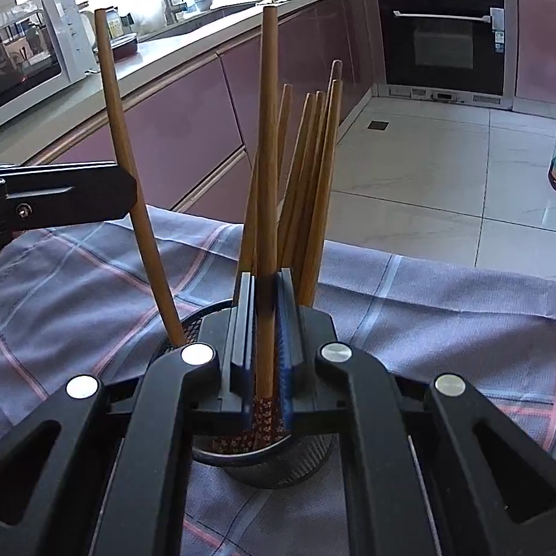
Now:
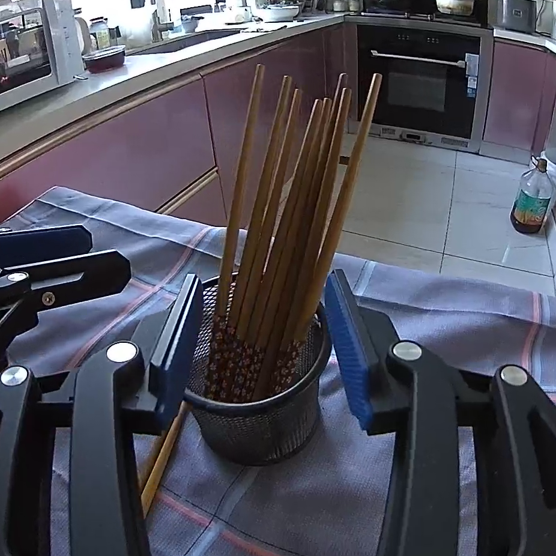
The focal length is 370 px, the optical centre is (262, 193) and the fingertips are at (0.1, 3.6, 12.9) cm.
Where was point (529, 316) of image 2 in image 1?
out of view
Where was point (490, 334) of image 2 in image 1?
[525, 337]
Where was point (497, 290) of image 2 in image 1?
[534, 285]
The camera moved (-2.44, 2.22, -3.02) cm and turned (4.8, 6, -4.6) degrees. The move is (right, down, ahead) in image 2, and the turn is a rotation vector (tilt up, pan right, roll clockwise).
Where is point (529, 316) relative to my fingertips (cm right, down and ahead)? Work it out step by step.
Match in image 1: out of view, so can't triangulate
Estimated depth ≈ 23.6 cm
Right of the camera ≈ 22.3 cm
Down from the camera ≈ 10.2 cm
Offset = (right, down, depth) - fingertips = (22.3, 10.2, 23.6) - (0.1, 3.6, 12.9) = (22.2, 6.6, 10.7) cm
Is that point where the fingertips would close? no
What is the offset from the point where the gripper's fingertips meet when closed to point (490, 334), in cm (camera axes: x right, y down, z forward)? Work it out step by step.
Match in image 1: (525, 337)
Lens distortion: too large to triangulate
Estimated depth ≈ 23.5 cm
Right of the camera ≈ 18.0 cm
Down from the camera ≈ 11.1 cm
Offset = (right, down, depth) - fingertips = (18.0, 11.1, 23.5) - (0.1, 3.6, 12.9) = (17.9, 7.5, 10.6) cm
Is that point where the fingertips would close? no
